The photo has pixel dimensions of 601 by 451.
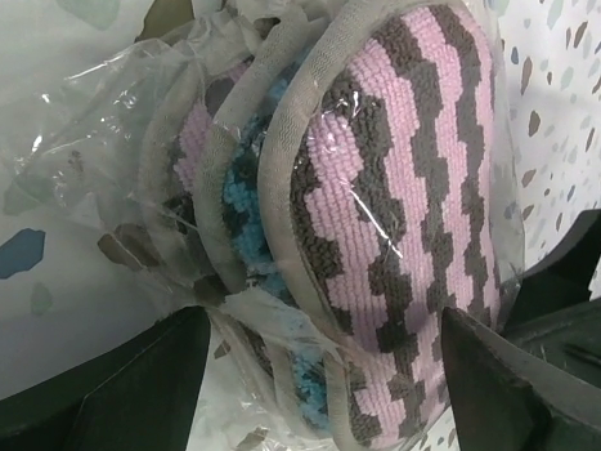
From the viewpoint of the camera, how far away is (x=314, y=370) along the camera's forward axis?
0.124 metres

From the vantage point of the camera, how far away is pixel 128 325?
0.146 m

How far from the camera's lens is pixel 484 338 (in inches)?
4.32

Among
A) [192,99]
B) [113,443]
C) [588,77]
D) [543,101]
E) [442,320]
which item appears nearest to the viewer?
[113,443]

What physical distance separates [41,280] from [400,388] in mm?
96

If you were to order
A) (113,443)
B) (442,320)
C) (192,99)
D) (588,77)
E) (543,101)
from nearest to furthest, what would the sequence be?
1. (113,443)
2. (192,99)
3. (442,320)
4. (543,101)
5. (588,77)

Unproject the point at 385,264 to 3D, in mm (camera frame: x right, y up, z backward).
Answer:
(20, -9, -116)

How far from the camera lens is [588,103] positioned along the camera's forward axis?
0.360 metres

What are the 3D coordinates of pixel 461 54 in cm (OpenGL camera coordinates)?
(3.9, 4.2, -12.0)

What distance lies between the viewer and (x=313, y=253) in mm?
105

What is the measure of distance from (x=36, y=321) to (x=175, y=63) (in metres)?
0.071

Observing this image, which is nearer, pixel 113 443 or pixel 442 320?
pixel 113 443

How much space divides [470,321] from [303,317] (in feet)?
0.148

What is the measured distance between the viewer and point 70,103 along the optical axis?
11.7cm

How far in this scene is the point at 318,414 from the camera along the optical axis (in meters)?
0.132

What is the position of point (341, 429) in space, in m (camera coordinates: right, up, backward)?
(0.011, -0.054, -0.132)

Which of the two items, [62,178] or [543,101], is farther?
[543,101]

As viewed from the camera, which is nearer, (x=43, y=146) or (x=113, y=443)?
(x=113, y=443)

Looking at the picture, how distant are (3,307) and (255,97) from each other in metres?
0.077

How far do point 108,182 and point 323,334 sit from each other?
6.5cm

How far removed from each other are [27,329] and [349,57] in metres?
0.099

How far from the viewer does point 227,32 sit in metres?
0.121

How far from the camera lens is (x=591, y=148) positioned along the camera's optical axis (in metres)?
0.399
